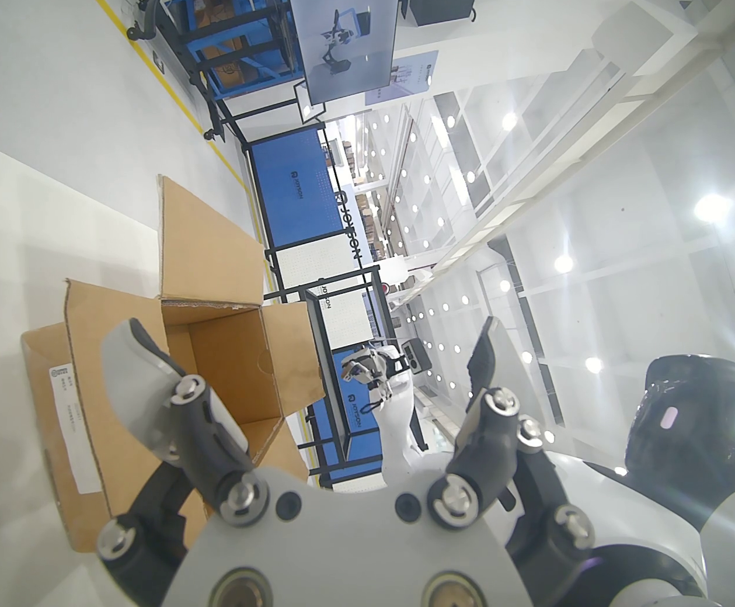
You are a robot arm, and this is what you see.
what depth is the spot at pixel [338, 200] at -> 3.47 m
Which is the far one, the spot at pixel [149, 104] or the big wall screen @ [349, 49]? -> The big wall screen @ [349, 49]
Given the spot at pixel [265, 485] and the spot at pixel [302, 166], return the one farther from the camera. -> The spot at pixel [302, 166]
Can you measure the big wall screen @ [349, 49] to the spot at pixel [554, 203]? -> 3.89 m
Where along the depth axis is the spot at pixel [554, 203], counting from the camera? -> 4.46 m
